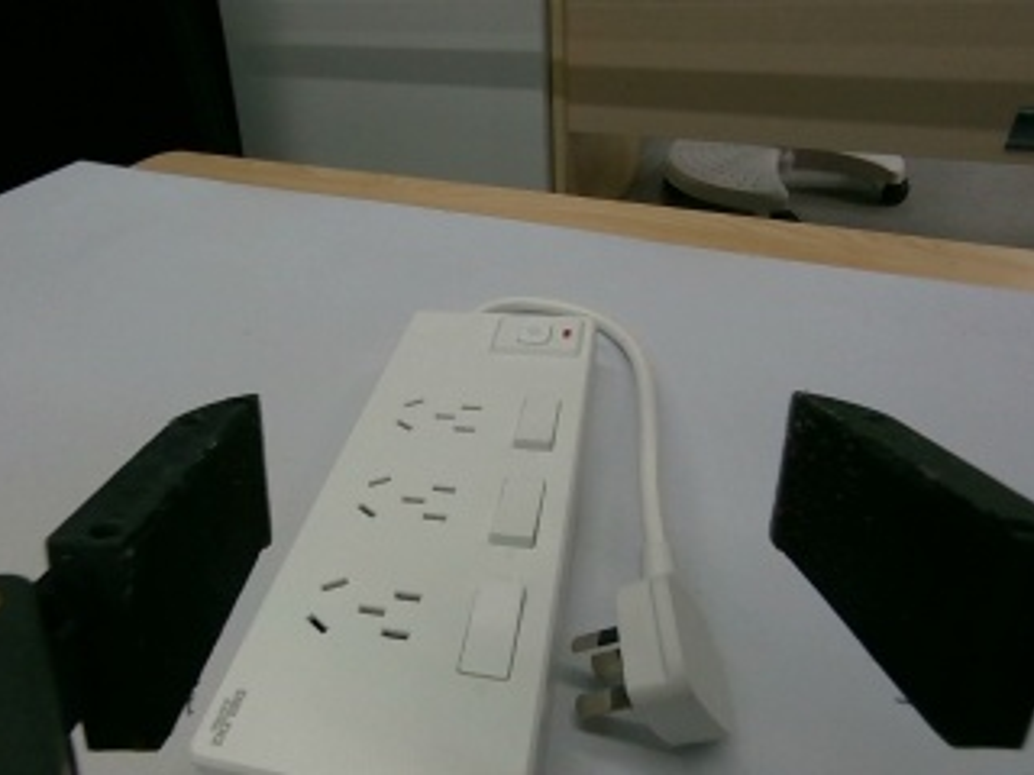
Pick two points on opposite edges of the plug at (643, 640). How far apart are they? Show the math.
True size ≈ 3.6 cm
Endpoints: (636, 583), (655, 730)
Size in pixels = sqrt((655 - 636)^2 + (730 - 583)^2) = 148 px
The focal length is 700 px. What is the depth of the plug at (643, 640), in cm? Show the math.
Distance from the camera = focal length * true size / size in pixels = 700 * 3.6 / 148 = 17.0 cm
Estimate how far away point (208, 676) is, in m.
0.21
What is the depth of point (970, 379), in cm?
29.2
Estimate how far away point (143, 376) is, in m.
0.35
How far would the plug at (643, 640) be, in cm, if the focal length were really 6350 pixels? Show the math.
Distance from the camera = focal length * true size / size in pixels = 6350 * 3.6 / 148 = 154.5 cm
